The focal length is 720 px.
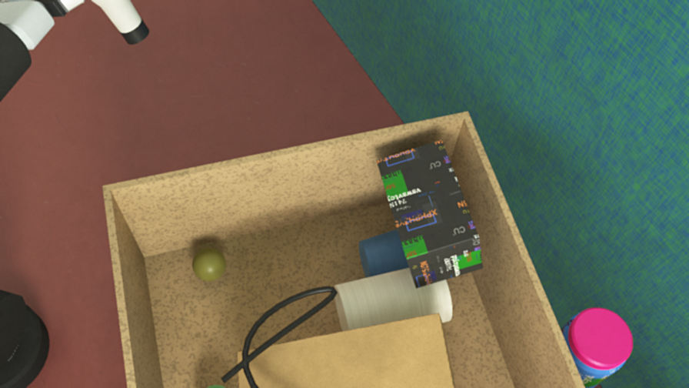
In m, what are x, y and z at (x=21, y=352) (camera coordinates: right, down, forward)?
(-0.353, 0.173, 0.786)

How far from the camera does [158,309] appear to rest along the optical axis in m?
0.848

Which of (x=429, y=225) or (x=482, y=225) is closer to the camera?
(x=429, y=225)

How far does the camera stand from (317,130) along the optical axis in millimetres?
984

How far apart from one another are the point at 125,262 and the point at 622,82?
59.7cm

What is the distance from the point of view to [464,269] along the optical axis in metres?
0.752

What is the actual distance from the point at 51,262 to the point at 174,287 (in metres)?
0.155

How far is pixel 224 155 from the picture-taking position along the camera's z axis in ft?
3.144

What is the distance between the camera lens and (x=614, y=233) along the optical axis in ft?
3.256

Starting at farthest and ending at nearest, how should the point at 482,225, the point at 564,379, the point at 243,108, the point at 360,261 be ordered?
the point at 243,108 > the point at 360,261 > the point at 482,225 > the point at 564,379

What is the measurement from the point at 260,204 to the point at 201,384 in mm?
214

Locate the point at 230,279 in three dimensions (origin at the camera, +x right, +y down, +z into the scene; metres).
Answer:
(-0.138, 0.104, 0.870)

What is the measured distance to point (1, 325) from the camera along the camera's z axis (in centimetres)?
71.7

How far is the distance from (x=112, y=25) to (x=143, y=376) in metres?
0.583

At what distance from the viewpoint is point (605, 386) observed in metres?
1.205

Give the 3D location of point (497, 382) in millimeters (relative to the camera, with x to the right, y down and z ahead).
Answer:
(176, 216, 822)

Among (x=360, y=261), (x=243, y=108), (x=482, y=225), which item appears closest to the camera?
(x=482, y=225)

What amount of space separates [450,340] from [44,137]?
0.594 metres

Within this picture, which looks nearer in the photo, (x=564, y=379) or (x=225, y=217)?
(x=564, y=379)

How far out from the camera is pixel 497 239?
77.2 cm

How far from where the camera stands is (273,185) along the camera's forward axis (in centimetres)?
81.4

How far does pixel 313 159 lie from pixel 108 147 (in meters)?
0.330
